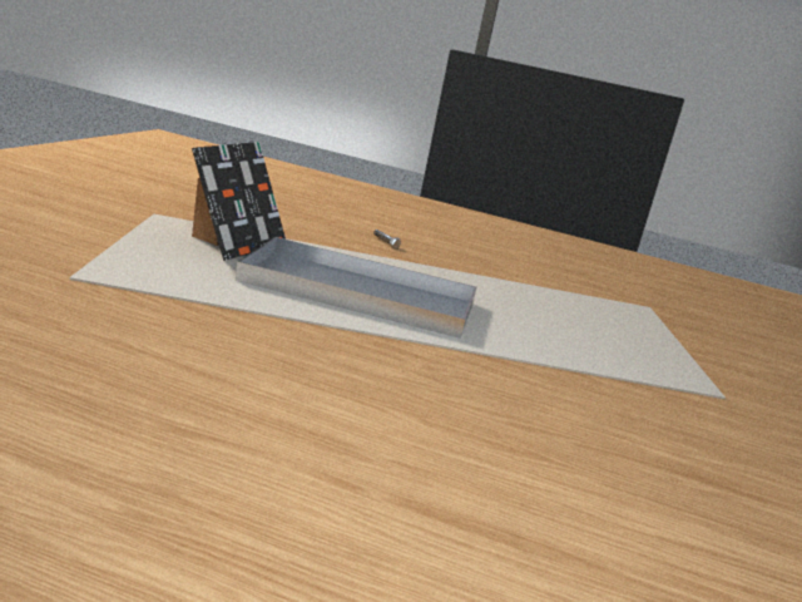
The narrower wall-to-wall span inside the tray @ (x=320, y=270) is 9.6 cm.
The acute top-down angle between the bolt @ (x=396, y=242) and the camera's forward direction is 41°.
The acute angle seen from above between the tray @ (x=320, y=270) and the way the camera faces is 82°.
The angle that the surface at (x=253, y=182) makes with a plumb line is 28°.
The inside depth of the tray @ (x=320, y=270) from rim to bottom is 1.6 cm.
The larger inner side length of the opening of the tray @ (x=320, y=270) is 21.0 cm.
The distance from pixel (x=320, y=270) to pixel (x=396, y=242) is 15.9 cm.
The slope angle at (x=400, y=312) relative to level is 90°.
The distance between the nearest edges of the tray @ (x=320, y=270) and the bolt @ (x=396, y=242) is 12.6 cm.
